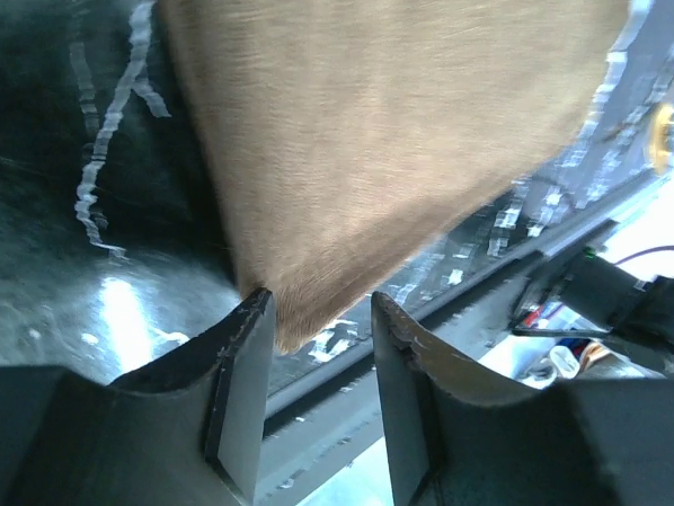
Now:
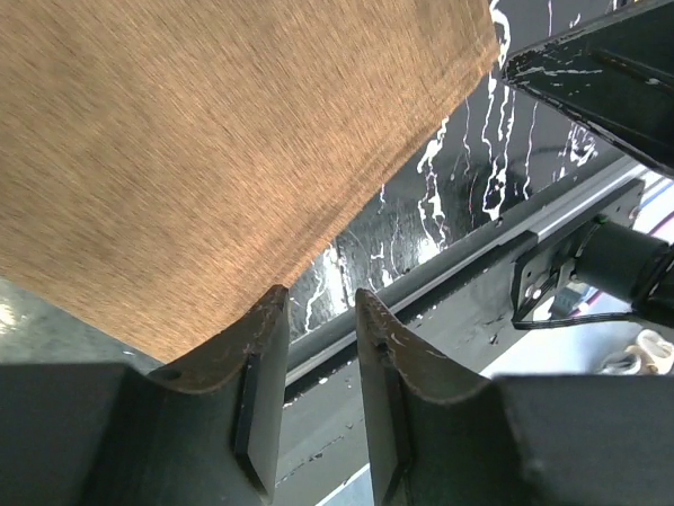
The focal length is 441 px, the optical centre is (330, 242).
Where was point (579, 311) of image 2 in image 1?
[538, 325]
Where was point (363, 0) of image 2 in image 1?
[568, 14]
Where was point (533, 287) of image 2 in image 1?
[530, 301]
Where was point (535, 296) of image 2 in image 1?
[530, 309]
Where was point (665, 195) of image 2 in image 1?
[614, 237]
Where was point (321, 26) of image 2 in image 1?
[537, 29]
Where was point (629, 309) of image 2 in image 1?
[602, 328]
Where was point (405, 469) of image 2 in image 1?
on the gripper
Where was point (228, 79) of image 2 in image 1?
[465, 60]
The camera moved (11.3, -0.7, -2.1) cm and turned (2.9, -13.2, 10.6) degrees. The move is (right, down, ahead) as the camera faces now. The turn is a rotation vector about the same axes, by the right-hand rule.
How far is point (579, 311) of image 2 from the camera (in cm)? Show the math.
Same point in image 1: (538, 325)
Lens distortion: small
Corrected for the turn = (538, 325) rotated by (-2.9, 13.2, -10.6) degrees = (700, 306)
Shift in x = 700 - 579 = 121 px
Pixels from centre = 700 - 330 = 370 px
Depth = (focal length × move right - pixels from centre × move ahead) / shift = (441 × 11.3 - 370 × (-2.1)) / 121 = (4983.3 - (-777)) / 121 = 5760.3 / 121 = 47.6 cm
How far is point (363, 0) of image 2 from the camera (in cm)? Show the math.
Same point in image 1: (568, 14)
Lens distortion: small
Corrected for the turn = (568, 14) rotated by (-2.9, 13.2, -10.6) degrees = (656, -46)
Shift in x = 656 - 363 = 293 px
Pixels from centre = 656 - 330 = 326 px
Depth = (focal length × move right - pixels from centre × move ahead) / shift = (441 × 11.3 - 326 × (-2.1)) / 293 = (4983.3 - (-684.6)) / 293 = 5667.9 / 293 = 19.3 cm
